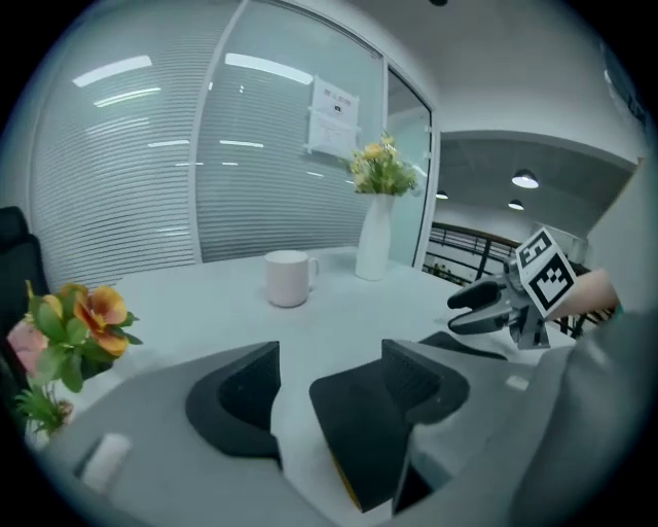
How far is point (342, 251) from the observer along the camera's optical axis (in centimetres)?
71.6

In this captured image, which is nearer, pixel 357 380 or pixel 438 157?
pixel 357 380

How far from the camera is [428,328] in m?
0.25

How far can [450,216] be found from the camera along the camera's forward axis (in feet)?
12.14

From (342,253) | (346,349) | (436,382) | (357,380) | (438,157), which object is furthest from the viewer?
(438,157)

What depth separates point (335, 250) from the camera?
728 mm

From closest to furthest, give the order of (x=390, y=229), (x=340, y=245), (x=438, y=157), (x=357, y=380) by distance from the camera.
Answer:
(x=357, y=380), (x=390, y=229), (x=340, y=245), (x=438, y=157)

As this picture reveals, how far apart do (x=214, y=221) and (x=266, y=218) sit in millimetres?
244

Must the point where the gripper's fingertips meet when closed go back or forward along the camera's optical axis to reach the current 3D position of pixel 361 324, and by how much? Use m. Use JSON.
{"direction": "forward", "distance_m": 0.149}

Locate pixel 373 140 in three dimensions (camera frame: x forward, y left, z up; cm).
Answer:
(89.0, -28.8, 86.9)

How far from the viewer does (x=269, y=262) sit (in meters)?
0.26

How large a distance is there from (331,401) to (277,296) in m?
0.20

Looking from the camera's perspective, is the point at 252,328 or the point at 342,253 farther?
the point at 342,253

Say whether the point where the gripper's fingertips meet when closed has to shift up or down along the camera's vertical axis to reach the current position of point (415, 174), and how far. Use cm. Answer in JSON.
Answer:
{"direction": "up", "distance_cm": 29.8}

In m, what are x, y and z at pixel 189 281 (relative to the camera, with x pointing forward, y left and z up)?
(0.324, 0.376, -0.043)

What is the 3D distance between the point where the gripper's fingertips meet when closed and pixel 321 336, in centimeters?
13.4

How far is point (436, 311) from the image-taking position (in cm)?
30.1

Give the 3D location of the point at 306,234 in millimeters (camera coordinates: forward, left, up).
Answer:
(869, 145, 178)

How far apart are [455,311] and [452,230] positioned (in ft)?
5.78

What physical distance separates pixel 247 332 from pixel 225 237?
0.59m

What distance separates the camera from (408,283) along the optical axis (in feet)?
1.41

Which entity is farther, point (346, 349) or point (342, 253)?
point (342, 253)

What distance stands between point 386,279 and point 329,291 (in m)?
0.19

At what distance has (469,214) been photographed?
10.917 feet

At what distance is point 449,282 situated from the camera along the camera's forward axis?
0.45m

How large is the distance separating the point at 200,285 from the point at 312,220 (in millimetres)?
660

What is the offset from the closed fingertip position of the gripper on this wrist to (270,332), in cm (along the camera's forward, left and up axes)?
(11.2, 10.3, -5.2)
